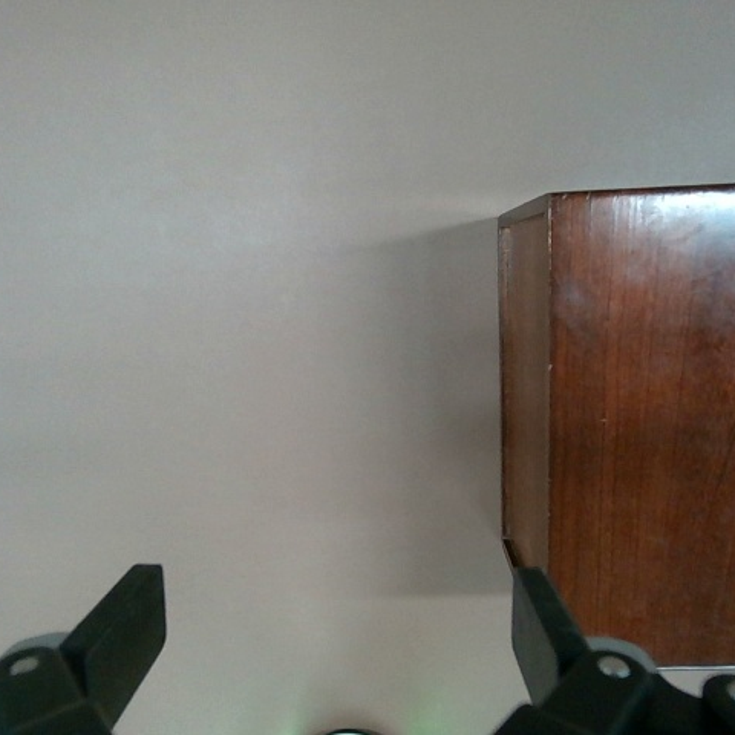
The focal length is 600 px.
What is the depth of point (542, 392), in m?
0.417
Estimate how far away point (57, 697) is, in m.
0.099
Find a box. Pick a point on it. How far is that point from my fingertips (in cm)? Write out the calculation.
Where the fingertips would meet: pixel (338, 598), depth ≈ 16.4 cm
Box: pixel (691, 431), depth ≈ 39.9 cm
Ahead = object depth - fingertip depth = 39.9 - 16.4 = 23.5 cm
Right of the fingertips ≈ 22.4 cm
Down from the fingertips ≈ -2.4 cm
Straight-line distance = √(ahead² + right² + down²) = √(23.5² + 22.4² + (-2.4)²) = 32.6 cm
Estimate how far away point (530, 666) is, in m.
0.130
